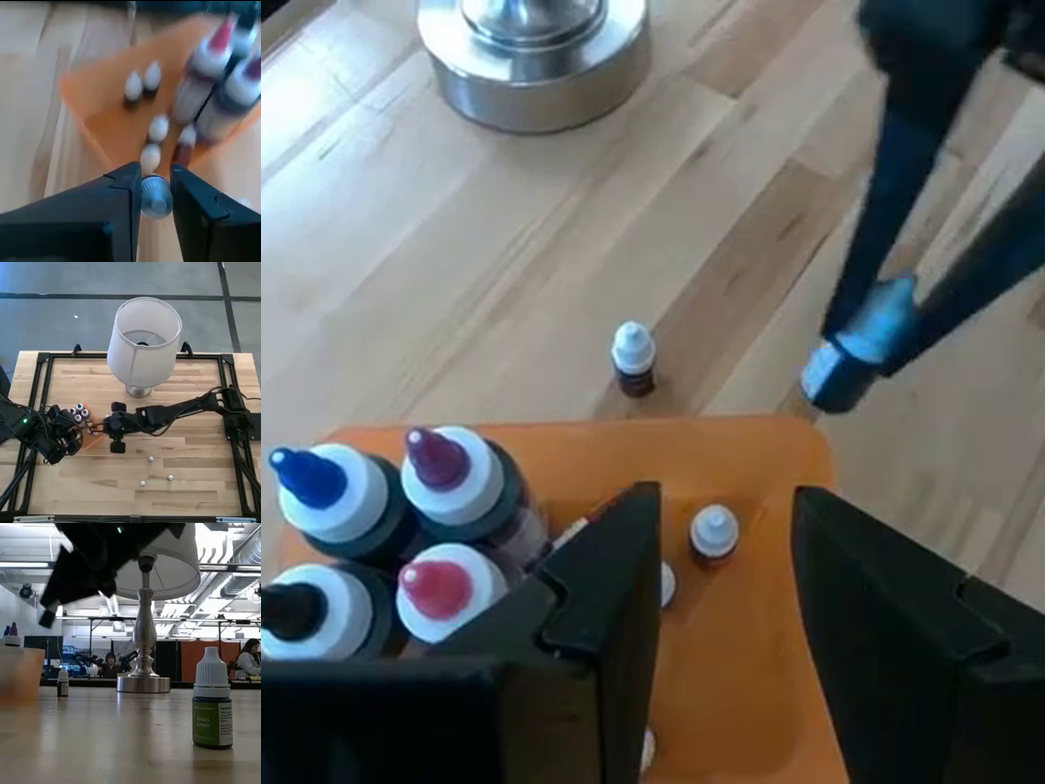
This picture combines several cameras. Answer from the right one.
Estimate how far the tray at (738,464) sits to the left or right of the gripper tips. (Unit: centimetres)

right by 1.8 cm

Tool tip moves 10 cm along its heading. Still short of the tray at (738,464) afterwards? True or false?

true

